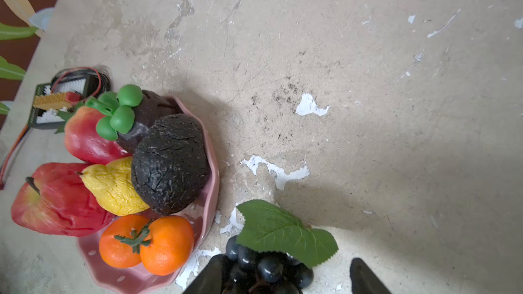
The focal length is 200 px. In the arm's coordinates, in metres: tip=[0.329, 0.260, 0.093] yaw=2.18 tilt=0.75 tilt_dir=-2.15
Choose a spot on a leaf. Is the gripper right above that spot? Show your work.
Leaf: pixel (273, 230)
Spot straight below the gripper: (295, 261)
Error right in the picture ≈ -0.019 m
Error up in the picture ≈ 0.013 m
Picture right, in the arm's axes = (cos(yaw), sin(yaw)) = (cos(2.18), sin(2.18)) = (-0.572, 0.820)
Picture up, in the arm's axes = (-sin(yaw), cos(yaw)) = (-0.820, -0.572)
Move = error right · picture right + error up · picture up = -0.019 · (-0.572, 0.820) + 0.013 · (-0.820, -0.572) = (0.000, -0.023) m
Goal = tip + move = (0.329, 0.260) + (0.000, -0.023) = (0.329, 0.237) m
Length of the move = √(0.000² + (-0.023)²) = 0.023 m
Lined up (within 0.02 m)? 0.023 ≥ 0.02, so no
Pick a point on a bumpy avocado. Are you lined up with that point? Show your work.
Bumpy avocado: pixel (170, 166)
Spot straight below the gripper: (295, 261)
Error right in the picture ≈ -0.099 m
Error up in the picture ≈ 0.056 m
Picture right, in the arm's axes = (cos(yaw), sin(yaw)) = (cos(2.18), sin(2.18)) = (-0.572, 0.820)
Picture up, in the arm's axes = (-sin(yaw), cos(yaw)) = (-0.820, -0.572)
Move = error right · picture right + error up · picture up = -0.099 · (-0.572, 0.820) + 0.056 · (-0.820, -0.572) = (0.011, -0.113) m
Goal = tip + move = (0.329, 0.260) + (0.011, -0.113) = (0.340, 0.147) m
Length of the move = √(0.011² + (-0.113)²) = 0.114 m
Lined up (within 0.02 m)? 0.114 ≥ 0.02, so no
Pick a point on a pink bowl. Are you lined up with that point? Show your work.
Pink bowl: pixel (133, 281)
Spot straight below the gripper: (295, 261)
Error right in the picture ≈ -0.185 m
Error up in the picture ≈ -0.043 m
Picture right, in the arm's axes = (cos(yaw), sin(yaw)) = (cos(2.18), sin(2.18)) = (-0.572, 0.820)
Picture up, in the arm's axes = (-sin(yaw), cos(yaw)) = (-0.820, -0.572)
Move = error right · picture right + error up · picture up = -0.185 · (-0.572, 0.820) + (-0.043) · (-0.820, -0.572) = (0.141, -0.127) m
Goal = tip + move = (0.329, 0.260) + (0.141, -0.127) = (0.470, 0.133) m
Length of the move = √(0.141² + (-0.127)²) = 0.190 m
Lined up (within 0.02 m)? 0.190 ≥ 0.02, so no
